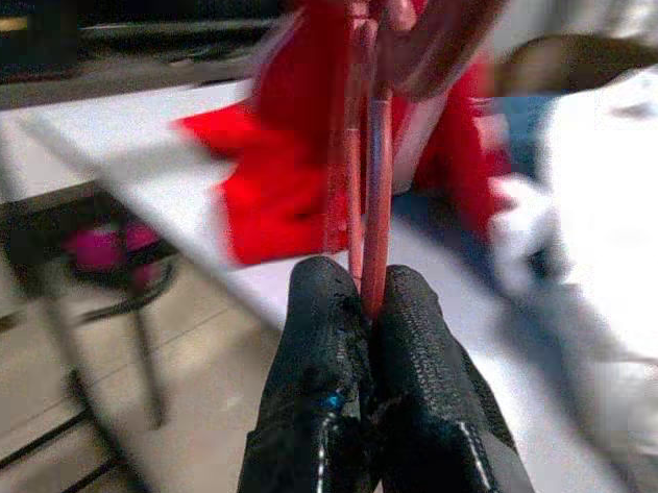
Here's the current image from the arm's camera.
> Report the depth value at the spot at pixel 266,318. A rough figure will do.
Close to 276 millimeters.
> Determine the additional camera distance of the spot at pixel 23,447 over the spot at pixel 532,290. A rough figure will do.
By about 556 millimeters.
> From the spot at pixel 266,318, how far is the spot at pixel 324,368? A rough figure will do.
Best guess: 223 millimeters.
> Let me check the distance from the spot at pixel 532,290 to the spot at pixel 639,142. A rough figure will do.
Around 128 millimeters.
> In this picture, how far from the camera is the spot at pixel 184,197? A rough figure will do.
The spot at pixel 184,197 sits about 377 millimeters away.
